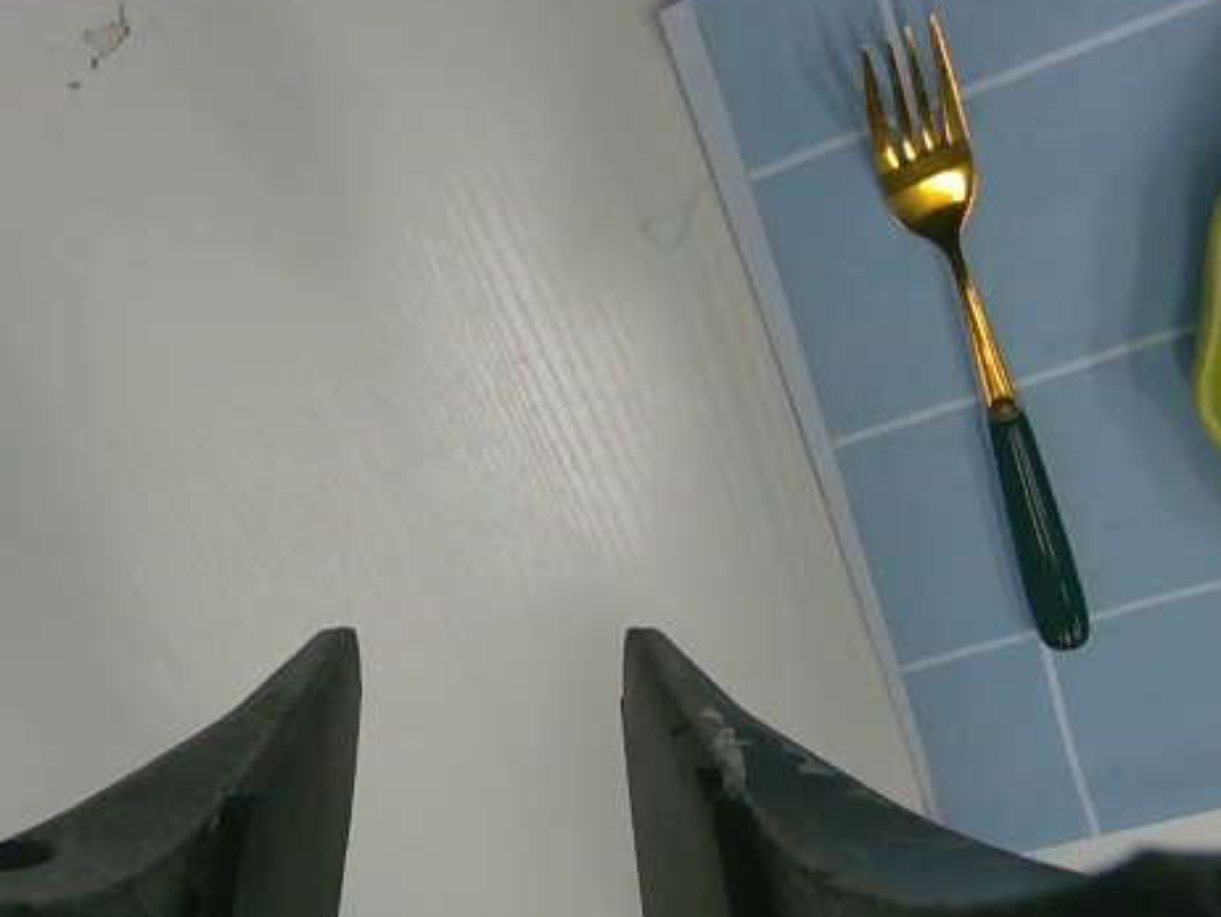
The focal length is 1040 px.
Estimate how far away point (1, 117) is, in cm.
30.0
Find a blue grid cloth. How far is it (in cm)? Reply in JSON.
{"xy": [1129, 17], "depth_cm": 25.7}
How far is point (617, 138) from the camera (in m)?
0.283
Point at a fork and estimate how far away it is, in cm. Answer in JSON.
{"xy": [923, 154], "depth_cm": 27.0}
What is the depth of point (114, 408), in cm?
33.2
